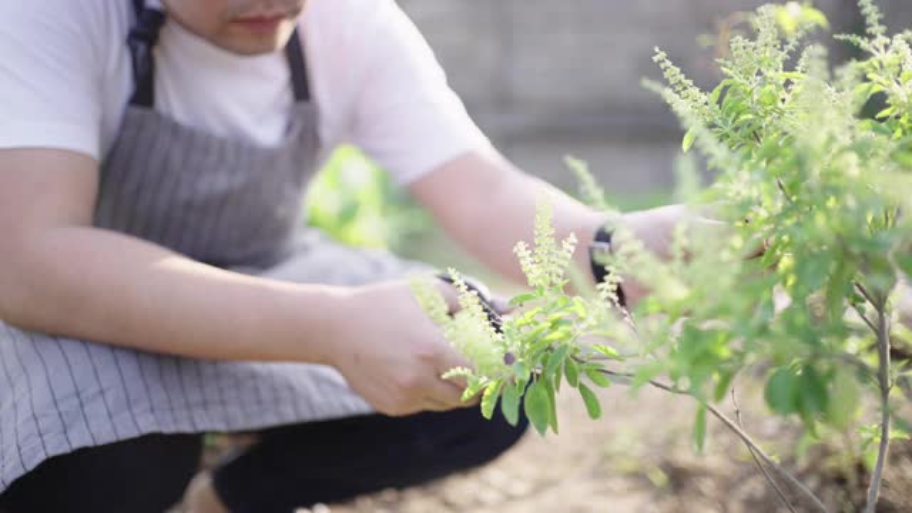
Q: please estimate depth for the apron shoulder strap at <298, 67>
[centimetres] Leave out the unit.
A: 186.0
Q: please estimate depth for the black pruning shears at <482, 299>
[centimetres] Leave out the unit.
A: 149.5
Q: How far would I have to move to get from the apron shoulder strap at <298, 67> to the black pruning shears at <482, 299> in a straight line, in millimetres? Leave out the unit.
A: 459
